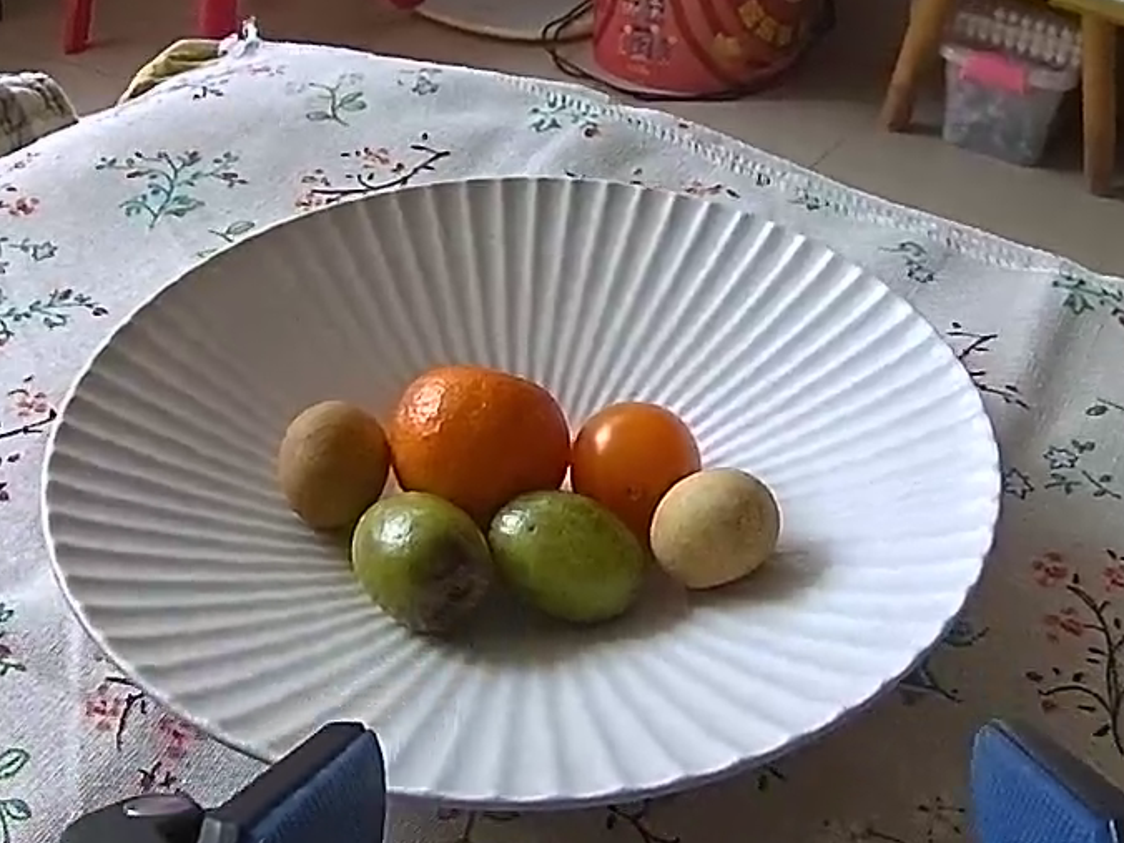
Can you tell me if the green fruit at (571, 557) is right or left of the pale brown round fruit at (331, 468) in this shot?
right

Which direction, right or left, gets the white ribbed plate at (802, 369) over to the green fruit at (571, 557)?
left

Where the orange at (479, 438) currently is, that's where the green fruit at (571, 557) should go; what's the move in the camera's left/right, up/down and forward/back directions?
2.1cm to the left, 2.4cm up, 1.3cm forward

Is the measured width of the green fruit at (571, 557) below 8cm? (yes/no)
yes

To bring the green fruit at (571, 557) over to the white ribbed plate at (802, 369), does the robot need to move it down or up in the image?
up

